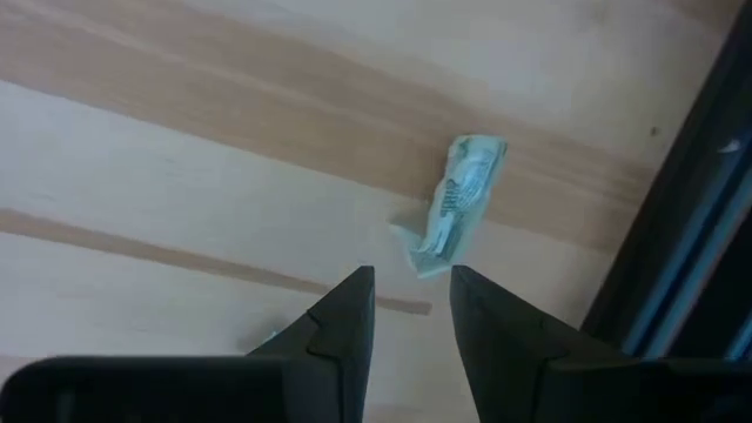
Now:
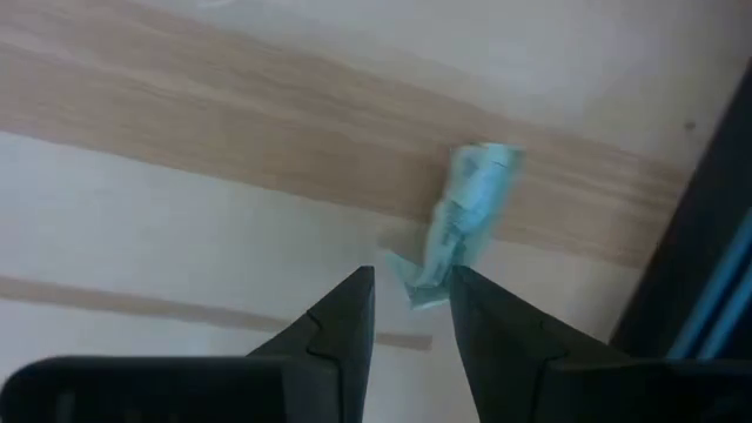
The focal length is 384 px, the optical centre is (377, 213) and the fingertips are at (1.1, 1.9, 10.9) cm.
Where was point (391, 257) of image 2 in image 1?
[397, 230]
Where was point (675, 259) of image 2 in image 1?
[641, 245]
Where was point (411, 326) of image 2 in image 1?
[414, 293]
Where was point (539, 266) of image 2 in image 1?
[525, 246]
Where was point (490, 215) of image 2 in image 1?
[482, 196]
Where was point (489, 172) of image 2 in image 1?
[480, 158]
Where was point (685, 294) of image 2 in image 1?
[649, 276]
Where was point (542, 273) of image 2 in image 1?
[527, 253]
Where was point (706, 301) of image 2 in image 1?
[666, 283]
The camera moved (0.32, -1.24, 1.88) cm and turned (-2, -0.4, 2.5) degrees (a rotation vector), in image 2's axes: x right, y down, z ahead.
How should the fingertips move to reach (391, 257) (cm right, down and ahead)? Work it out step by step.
In image 1: (397, 230)
Lens distortion: small
Corrected for the turn = (397, 230) rotated by (2, 0.4, -2.5) degrees = (400, 216)
Shift in y = 216 - 257 = -41 px
Pixels from centre = 216 - 213 = 3 px
Depth = (focal length * move down - pixels from centre * move ahead) / shift = (384 * (-1.24) - 3 * 1.88) / (-41) = (-476.16 - 5.64) / (-41) = -481.8 / (-41) = 11.8 cm
Right of the camera = (x - centre x) * depth / focal length = (391 - 377) * 11.8 / 384 = 0.4 cm
Down from the camera = (y - centre y) * depth / focal length = (257 - 213) * 11.8 / 384 = 1.4 cm
Offset = (right, down, depth) - fingertips = (0.4, 1.4, 11.8) - (1.1, 1.9, 10.9) = (-0.7, -0.5, 0.9) cm
If I closed now, would that point be between the fingertips? maybe
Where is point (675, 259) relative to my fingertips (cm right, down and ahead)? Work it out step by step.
In image 1: (641, 245)
Lens distortion: small
Corrected for the turn = (641, 245) rotated by (2, 0.4, -2.5) degrees = (645, 220)
Shift in y = 220 - 259 = -39 px
Pixels from centre = 220 - 213 = 7 px
Depth = (focal length * move down - pixels from centre * move ahead) / shift = (384 * (-1.24) - 7 * 1.88) / (-39) = (-476.16 - 13.16) / (-39) = -489.32 / (-39) = 12.5 cm
Right of the camera = (x - centre x) * depth / focal length = (675 - 377) * 12.5 / 384 = 9.7 cm
Down from the camera = (y - centre y) * depth / focal length = (259 - 213) * 12.5 / 384 = 1.5 cm
Offset = (right, down, depth) - fingertips = (9.7, 1.5, 12.5) - (1.1, 1.9, 10.9) = (8.6, -0.4, 1.6) cm
If I closed now, would that point be between the fingertips? no
